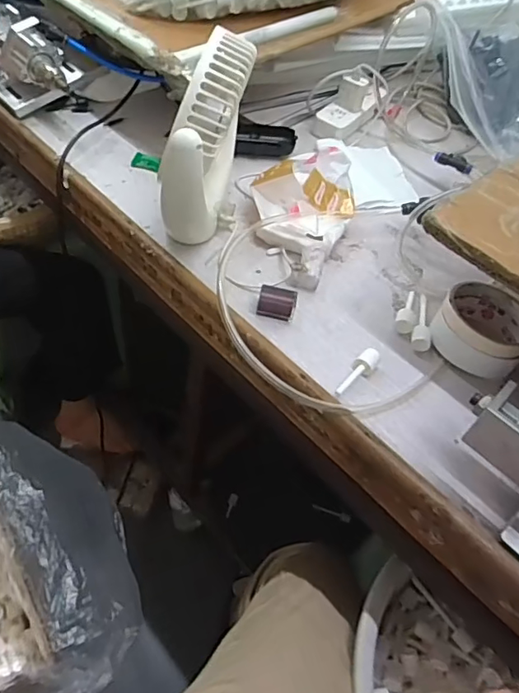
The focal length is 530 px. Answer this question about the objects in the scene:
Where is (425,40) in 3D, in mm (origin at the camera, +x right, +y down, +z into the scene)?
(273, -507, 849)

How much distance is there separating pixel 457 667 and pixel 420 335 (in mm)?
349

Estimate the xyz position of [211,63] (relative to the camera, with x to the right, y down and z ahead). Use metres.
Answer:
(-0.044, -0.262, 0.458)

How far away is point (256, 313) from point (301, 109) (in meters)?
0.427

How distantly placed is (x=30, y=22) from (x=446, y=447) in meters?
0.756

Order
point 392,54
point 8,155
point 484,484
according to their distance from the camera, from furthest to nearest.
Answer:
point 392,54 → point 8,155 → point 484,484

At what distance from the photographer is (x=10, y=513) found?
2.059 feet

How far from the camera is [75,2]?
0.683 metres

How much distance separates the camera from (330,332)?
0.564 metres

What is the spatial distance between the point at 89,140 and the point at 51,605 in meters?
0.579

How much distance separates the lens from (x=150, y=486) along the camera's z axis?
113.3 centimetres

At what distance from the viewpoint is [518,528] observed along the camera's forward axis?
444 mm

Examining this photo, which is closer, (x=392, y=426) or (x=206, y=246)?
(x=392, y=426)

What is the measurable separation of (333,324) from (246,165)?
0.956ft

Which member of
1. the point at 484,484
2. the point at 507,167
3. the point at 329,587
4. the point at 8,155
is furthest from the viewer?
the point at 8,155

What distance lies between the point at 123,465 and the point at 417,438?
778 mm

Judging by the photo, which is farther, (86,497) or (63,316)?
(63,316)

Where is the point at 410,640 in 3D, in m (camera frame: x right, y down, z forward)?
(0.158, 0.310, 0.632)

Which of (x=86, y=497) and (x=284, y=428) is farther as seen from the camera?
(x=86, y=497)

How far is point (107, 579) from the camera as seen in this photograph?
0.690 metres

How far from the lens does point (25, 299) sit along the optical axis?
0.857 m

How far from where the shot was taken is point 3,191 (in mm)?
852

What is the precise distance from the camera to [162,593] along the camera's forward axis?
1.073m
